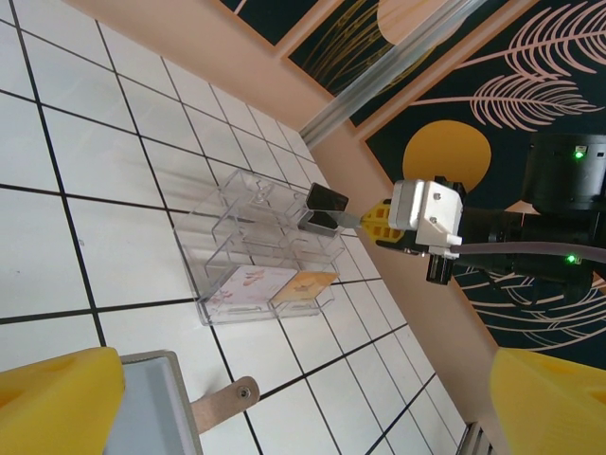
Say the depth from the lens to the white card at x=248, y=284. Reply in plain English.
In camera coordinates, the white card at x=248, y=284 has a depth of 14 inches.

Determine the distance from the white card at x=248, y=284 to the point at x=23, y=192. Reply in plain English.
The distance from the white card at x=248, y=284 to the point at x=23, y=192 is 8 inches.

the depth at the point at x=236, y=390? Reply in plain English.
The picture puts the point at x=236, y=390 at a depth of 11 inches.

